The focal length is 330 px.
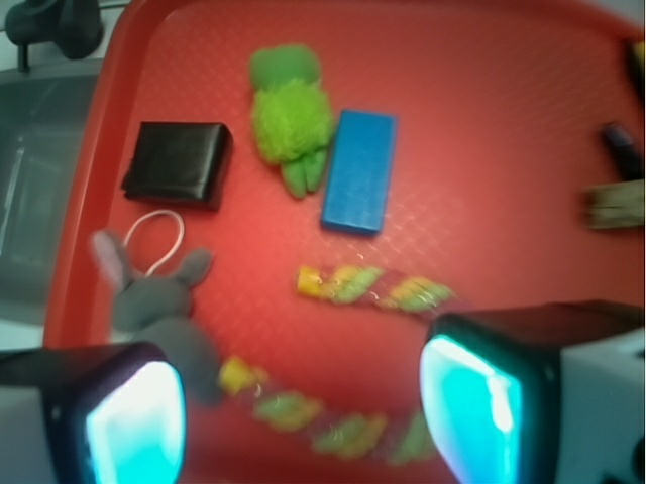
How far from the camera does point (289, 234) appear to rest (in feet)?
0.555

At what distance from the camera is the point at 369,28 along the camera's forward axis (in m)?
0.190

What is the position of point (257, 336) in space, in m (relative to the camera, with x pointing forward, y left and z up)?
(0.160, 0.024, -0.043)

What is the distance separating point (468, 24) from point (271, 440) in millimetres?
252

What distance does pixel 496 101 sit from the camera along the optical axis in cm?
17.7

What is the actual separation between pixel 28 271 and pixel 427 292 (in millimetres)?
229

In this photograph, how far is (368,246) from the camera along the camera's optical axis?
164 millimetres

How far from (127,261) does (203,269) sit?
35 mm

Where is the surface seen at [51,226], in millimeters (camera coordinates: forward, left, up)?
(197, 158, 13)

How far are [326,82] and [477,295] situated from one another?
0.139m

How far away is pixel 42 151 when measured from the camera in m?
0.207

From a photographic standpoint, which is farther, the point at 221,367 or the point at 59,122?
the point at 59,122

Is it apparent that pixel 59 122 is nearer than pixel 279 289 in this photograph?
No

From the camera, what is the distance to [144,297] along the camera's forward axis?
144 millimetres

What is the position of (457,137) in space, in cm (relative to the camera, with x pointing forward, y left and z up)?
(17.4, -8.0, 5.8)

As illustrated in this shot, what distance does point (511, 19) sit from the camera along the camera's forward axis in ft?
0.610

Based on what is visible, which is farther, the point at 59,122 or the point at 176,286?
the point at 59,122

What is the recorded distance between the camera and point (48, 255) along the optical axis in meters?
0.194

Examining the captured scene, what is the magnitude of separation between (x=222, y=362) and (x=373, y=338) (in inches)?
2.82

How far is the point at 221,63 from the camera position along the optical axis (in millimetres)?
194

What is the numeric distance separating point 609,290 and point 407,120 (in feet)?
0.445
